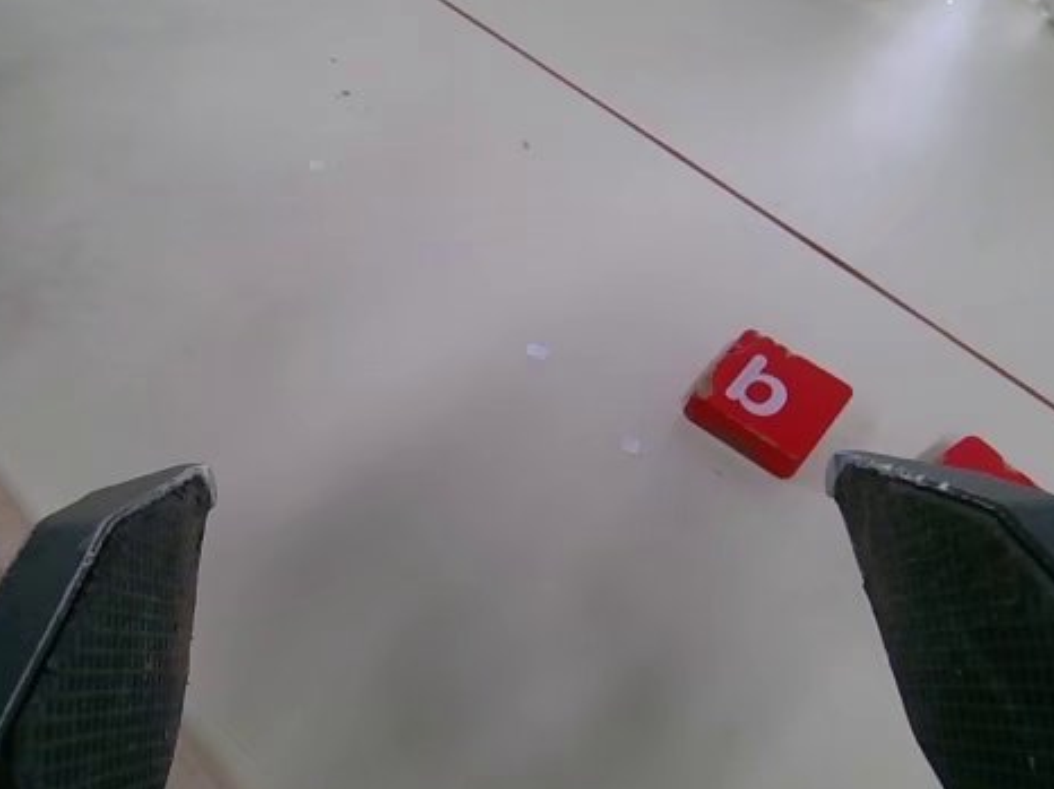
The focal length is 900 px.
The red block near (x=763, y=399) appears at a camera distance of 22.0 cm.
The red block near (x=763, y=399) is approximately 3.0 cm in width.
